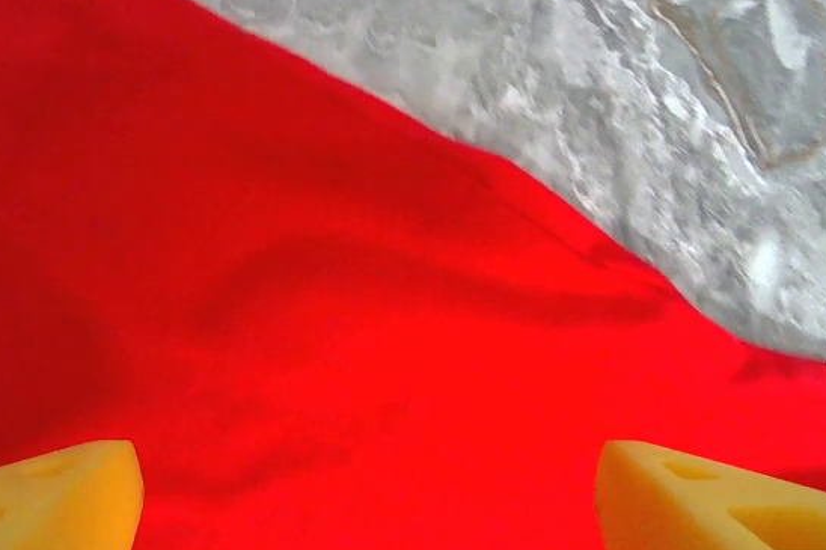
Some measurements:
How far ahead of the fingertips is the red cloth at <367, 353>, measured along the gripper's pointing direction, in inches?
1.4 inches.
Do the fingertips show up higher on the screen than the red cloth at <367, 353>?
No.
